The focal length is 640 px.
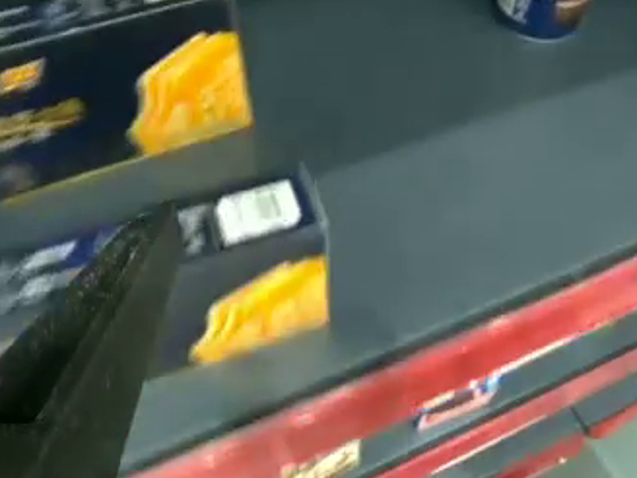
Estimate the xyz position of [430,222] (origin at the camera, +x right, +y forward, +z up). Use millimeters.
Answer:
(65, 371, 10)

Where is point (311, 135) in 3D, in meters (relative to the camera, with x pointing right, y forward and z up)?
(-0.004, 0.404, 0.065)

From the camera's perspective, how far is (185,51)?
33.9cm

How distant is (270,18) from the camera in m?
0.453

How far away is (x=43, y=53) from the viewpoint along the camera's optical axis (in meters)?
0.311

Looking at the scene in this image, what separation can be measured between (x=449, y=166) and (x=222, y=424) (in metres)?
0.202

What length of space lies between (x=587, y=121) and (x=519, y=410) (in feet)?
1.349

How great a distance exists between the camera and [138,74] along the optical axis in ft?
1.119

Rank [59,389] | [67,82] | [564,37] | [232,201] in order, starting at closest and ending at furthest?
[59,389], [232,201], [67,82], [564,37]

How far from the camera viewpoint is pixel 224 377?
12.83 inches

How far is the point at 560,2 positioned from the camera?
1.377 feet

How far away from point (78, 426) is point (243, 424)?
0.240 meters

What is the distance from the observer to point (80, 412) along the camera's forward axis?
0.084 m

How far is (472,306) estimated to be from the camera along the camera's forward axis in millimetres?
344

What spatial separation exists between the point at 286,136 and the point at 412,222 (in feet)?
0.318

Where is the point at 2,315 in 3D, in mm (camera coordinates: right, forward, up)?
(-111, 235, -27)

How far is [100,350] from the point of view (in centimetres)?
9.1

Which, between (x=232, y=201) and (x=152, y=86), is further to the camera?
(x=152, y=86)

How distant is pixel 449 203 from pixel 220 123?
145 mm

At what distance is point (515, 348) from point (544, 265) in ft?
0.170

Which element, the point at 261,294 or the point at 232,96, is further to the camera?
the point at 232,96

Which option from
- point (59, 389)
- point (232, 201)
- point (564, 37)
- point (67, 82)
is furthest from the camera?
point (564, 37)

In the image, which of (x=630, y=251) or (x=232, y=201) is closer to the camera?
(x=232, y=201)
